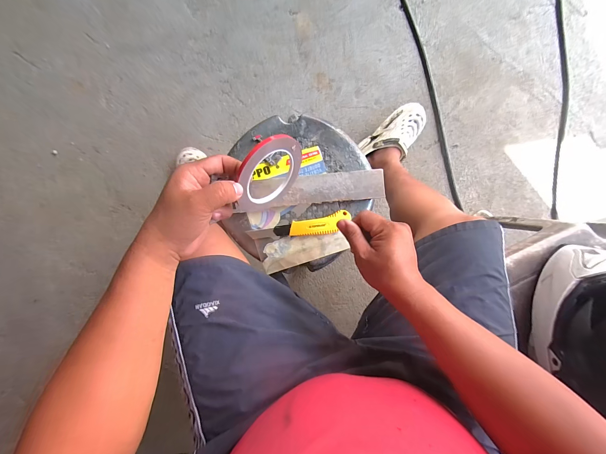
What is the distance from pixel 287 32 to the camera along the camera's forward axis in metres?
0.974

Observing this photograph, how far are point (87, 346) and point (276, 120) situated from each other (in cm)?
46.7

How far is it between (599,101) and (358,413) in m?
1.315

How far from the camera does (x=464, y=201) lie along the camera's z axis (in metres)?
0.924

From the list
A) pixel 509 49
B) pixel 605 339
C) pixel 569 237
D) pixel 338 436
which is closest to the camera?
pixel 338 436

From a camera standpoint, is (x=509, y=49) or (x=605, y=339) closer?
(x=605, y=339)

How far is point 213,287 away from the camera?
0.401 metres

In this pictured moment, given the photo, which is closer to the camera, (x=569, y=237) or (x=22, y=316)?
(x=569, y=237)

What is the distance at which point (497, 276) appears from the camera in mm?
423

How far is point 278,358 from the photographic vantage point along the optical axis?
0.399 meters

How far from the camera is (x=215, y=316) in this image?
38.7 cm

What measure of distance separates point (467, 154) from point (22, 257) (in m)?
1.694

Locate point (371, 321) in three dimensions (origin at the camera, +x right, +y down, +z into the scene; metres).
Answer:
(0.129, 0.178, 0.493)

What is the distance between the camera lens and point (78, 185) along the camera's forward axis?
0.983m

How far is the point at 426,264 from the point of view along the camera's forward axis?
46.4cm

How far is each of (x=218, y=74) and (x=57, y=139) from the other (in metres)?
0.636

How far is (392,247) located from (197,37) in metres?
1.102

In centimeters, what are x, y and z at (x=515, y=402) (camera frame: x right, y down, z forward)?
(21.6, 17.9, 26.8)

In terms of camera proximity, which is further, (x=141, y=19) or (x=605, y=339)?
(x=141, y=19)

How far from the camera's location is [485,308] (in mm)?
406

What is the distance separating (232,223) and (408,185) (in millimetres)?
449

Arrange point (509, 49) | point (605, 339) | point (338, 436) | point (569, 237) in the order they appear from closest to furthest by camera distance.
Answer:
1. point (338, 436)
2. point (605, 339)
3. point (569, 237)
4. point (509, 49)

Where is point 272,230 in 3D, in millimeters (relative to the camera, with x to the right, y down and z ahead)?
(-60, 6, 519)
